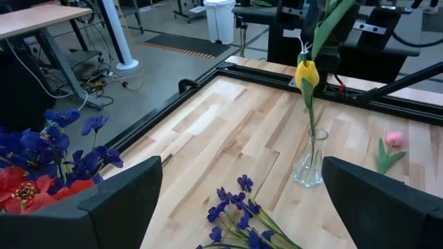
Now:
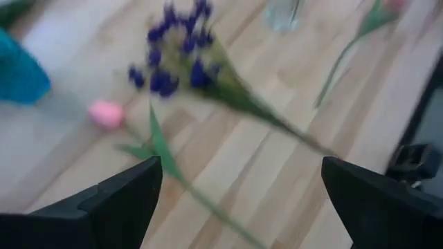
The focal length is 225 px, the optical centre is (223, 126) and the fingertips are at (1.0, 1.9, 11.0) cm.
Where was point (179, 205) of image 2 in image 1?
out of view
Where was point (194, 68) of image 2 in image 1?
[250, 237]
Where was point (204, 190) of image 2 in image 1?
out of view
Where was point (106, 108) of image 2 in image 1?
out of view
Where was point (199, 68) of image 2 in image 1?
[255, 235]
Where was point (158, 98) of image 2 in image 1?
out of view
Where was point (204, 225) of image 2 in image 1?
out of view
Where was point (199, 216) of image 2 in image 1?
out of view
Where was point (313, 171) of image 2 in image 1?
out of view
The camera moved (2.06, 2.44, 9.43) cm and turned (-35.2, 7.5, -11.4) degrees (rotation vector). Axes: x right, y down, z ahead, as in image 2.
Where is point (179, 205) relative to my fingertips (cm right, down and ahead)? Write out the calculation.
Match in image 1: out of view, so can't triangulate
Depth: about 29.4 cm
Right of the camera = (x - centre x) * depth / focal length = (179 - 223) * 29.4 / 225 = -5.7 cm
Down from the camera = (y - centre y) * depth / focal length = (205 - 126) * 29.4 / 225 = 10.3 cm
Offset = (right, down, depth) - fingertips = (-5.7, 10.3, 29.4) - (1.0, 1.9, 11.0) = (-6.7, 8.4, 18.4) cm
Between the fingers? no
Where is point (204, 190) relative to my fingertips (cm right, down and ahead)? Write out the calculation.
Match in image 1: out of view, so can't triangulate
Depth: about 30.4 cm
Right of the camera = (x - centre x) * depth / focal length = (204 - 223) * 30.4 / 225 = -2.6 cm
Down from the camera = (y - centre y) * depth / focal length = (190 - 126) * 30.4 / 225 = 8.6 cm
Offset = (right, down, depth) - fingertips = (-2.6, 8.6, 30.4) - (1.0, 1.9, 11.0) = (-3.6, 6.7, 19.4) cm
Between the fingers? no
